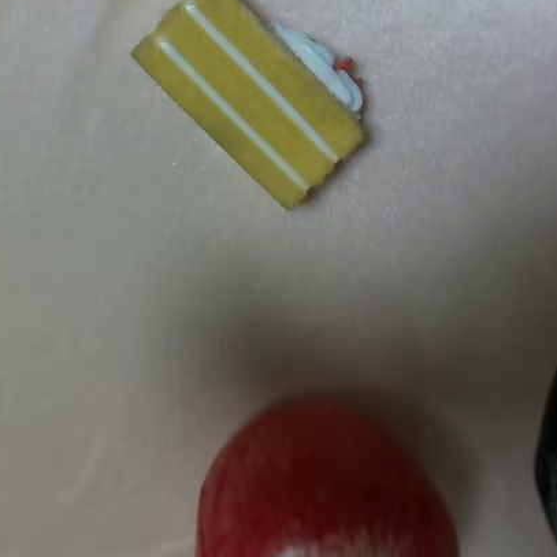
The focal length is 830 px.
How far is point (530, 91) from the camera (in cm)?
25.7
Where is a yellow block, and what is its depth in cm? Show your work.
Position in the image: (211, 56)
Edges: (169, 11), (329, 170)
Apparent size = sqrt((329 - 169)^2 + (170 - 11)^2) = 226 px
Real size: about 6.3 cm
Depth = focal length * real size / apparent size = 830 * 6.3 / 226 = 23.1 cm
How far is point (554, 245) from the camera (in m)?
0.265
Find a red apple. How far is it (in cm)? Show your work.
Position in the image: (312, 482)
Edges: (205, 479), (429, 479)
Apparent size = 429 - 205 = 224 px
Real size: about 6.3 cm
Depth = focal length * real size / apparent size = 830 * 6.3 / 224 = 23.3 cm
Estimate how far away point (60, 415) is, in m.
0.279
